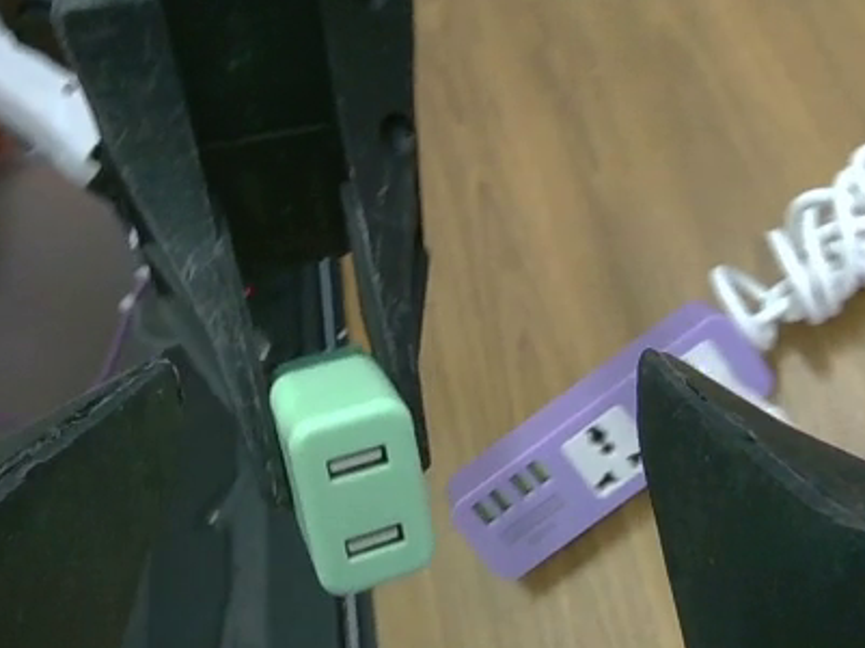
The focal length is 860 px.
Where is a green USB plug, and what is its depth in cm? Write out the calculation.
Position in the image: (348, 435)
Opposite edges: (328, 355), (381, 582)
Size in pixels = √((381 - 328)² + (582 - 355)²) = 233 px
True size ≈ 5.2 cm
Distance from the camera = focal length × true size / size in pixels = 860 × 5.2 / 233 = 19.2 cm
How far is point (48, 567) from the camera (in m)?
0.101
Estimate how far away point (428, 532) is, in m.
0.184
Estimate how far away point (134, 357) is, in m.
0.607
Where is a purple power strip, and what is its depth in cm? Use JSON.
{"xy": [568, 467], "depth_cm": 39.2}
